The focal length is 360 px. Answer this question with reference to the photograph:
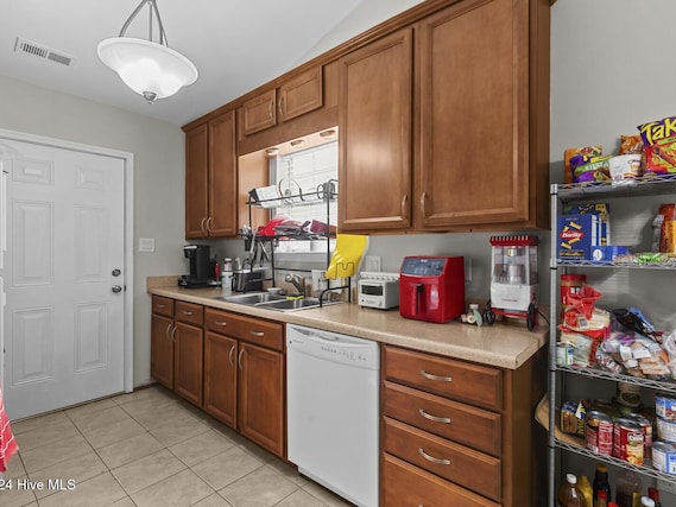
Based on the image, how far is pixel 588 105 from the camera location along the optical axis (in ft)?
5.22

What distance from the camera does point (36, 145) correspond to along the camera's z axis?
110 inches

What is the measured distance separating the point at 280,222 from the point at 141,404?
74.9 inches

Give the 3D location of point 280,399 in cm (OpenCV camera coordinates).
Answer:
(-32, 81, 204)

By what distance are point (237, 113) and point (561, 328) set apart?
2.76 meters

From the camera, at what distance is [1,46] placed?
2.39 metres

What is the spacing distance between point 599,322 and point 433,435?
2.48 ft

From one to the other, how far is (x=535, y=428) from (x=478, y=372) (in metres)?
0.45

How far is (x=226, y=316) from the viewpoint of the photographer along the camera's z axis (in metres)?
2.43

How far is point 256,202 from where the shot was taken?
293 centimetres

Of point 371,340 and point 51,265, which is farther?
point 51,265

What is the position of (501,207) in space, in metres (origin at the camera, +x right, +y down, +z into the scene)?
(0.71, -0.20, 1.55)

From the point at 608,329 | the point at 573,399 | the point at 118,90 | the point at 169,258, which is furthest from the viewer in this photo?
the point at 169,258

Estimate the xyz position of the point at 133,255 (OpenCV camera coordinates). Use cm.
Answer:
(-180, 2, 327)

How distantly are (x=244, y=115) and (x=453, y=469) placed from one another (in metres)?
2.75

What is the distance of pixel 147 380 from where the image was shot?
134 inches

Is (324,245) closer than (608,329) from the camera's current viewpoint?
No

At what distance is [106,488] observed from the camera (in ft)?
6.42

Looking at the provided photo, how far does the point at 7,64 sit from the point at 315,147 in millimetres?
2139

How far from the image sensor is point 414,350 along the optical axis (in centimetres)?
149

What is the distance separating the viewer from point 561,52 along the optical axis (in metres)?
1.67

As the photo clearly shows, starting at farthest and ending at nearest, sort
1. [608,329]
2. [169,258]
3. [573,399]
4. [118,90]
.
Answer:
[169,258], [118,90], [573,399], [608,329]

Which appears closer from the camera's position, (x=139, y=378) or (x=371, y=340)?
(x=371, y=340)
